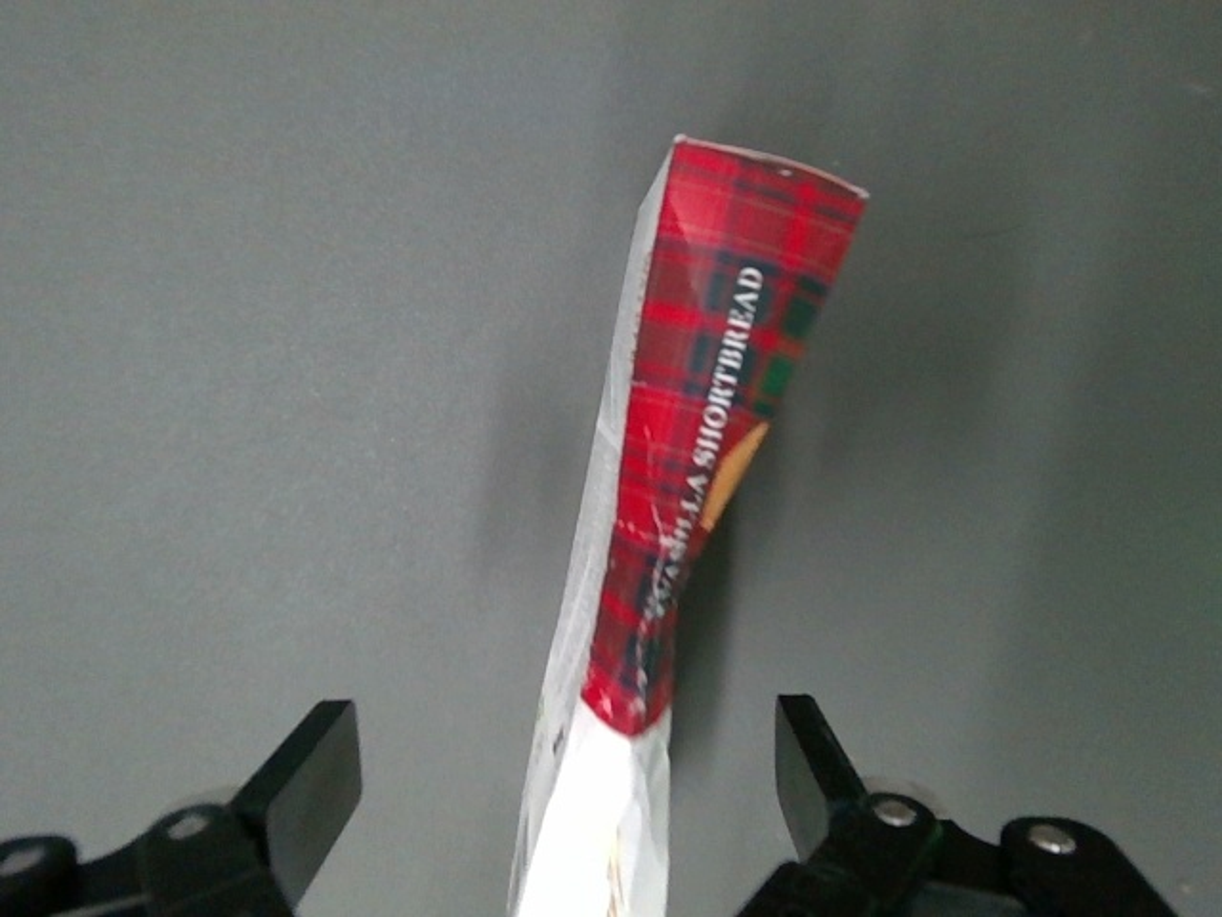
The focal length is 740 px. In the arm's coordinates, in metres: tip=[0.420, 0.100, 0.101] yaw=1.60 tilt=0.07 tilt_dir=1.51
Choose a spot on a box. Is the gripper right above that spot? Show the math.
Box: at (697, 449)
Going straight down, the gripper lands at: (561, 705)
Gap right in the image ~ 0.027 m
Gap up in the image ~ 0.059 m
Image right, in the arm's axes = (cos(yaw), sin(yaw)) = (cos(1.60), sin(1.60)) = (-0.029, 1.000)
Image up, in the arm's axes = (-sin(yaw), cos(yaw)) = (-1.000, -0.029)
Move = gap right * image right + gap up * image up = 0.027 * (-0.029, 1.000) + 0.059 * (-1.000, -0.029) = (-0.060, 0.025) m
Target = tip + move = (0.420, 0.100) + (-0.060, 0.025) = (0.360, 0.125) m
Length of the move = sqrt((-0.060)**2 + 0.025**2) = 0.065 m
Lined up (within 0.02 m)? 0.065 >= 0.02, so no
